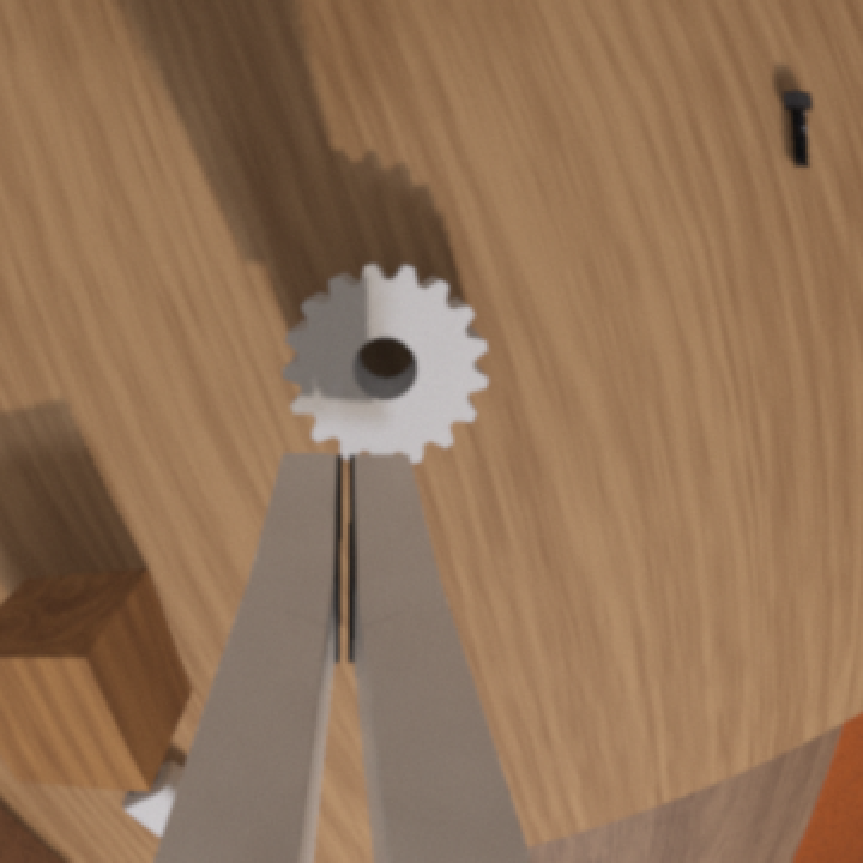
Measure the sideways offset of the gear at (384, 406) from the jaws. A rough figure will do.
For the gear at (384, 406): 8 millimeters to the right.
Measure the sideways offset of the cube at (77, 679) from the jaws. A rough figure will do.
For the cube at (77, 679): 64 millimeters to the left.
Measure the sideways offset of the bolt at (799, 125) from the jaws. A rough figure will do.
For the bolt at (799, 125): 117 millimeters to the right.
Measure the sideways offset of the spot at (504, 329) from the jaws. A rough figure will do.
For the spot at (504, 329): 38 millimeters to the right.
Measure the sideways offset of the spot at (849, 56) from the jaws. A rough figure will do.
For the spot at (849, 56): 142 millimeters to the right.
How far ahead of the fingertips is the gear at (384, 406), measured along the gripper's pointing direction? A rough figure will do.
That'd be 24 millimeters.
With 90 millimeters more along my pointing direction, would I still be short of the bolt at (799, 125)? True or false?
False.
